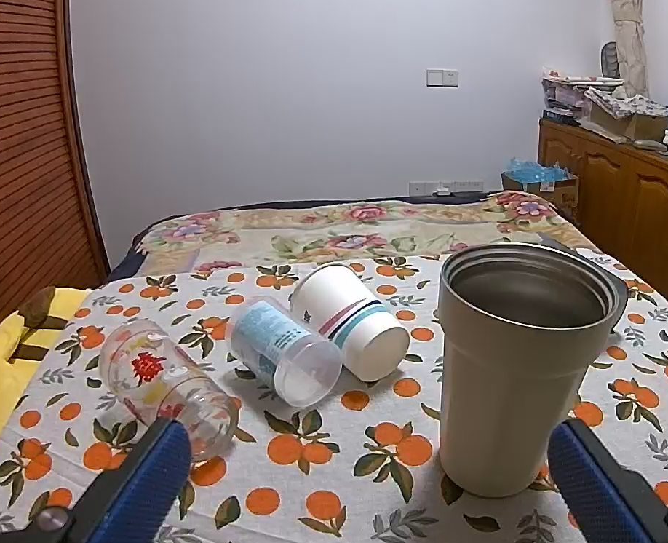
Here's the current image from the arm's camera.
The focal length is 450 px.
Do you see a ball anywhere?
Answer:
no
camera to the blue label at [286, 350] distance pls
(in cm) Digits only.
Answer:
30
what is distance of the white striped cup at [348, 320] to the camera
(in cm) Digits only.
Answer:
33
How far away from the viewer does the surface at [271, 170] sit, in cm? Digits only.
Answer:
225
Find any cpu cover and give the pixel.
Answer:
can't see any cpu cover
Give me the depth of the floral cover at [361, 228]. (in cm) Digits only.
Answer:
136
Find a beige metal tumbler. Give the pixel, then the depth in cm.
Answer:
[510, 370], 18 centimetres
